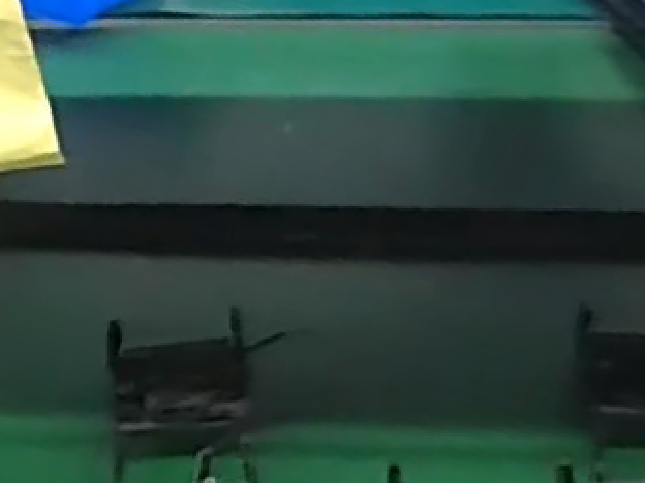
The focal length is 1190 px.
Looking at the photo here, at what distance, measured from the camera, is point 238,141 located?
1.018 metres

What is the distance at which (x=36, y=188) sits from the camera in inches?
39.04

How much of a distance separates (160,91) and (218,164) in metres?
0.079

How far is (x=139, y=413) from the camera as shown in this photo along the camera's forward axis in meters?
0.633

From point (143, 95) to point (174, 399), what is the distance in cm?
40.8

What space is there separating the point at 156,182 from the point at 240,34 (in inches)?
6.48

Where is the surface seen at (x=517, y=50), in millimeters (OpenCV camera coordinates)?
(169, -166, 1029)

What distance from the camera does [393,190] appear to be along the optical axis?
40.70 inches

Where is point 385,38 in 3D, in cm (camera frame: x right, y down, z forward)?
(5.7, -18.4, 107.0)

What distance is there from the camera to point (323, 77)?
102.9 centimetres

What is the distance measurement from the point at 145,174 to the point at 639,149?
409 mm

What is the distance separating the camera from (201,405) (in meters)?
0.641

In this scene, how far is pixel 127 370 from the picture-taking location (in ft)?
2.169

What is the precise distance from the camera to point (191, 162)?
1017 millimetres

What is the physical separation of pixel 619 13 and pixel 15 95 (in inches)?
29.20

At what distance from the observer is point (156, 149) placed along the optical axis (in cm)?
100.9

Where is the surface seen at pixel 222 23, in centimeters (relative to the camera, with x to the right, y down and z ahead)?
(-9.1, -19.8, 107.5)
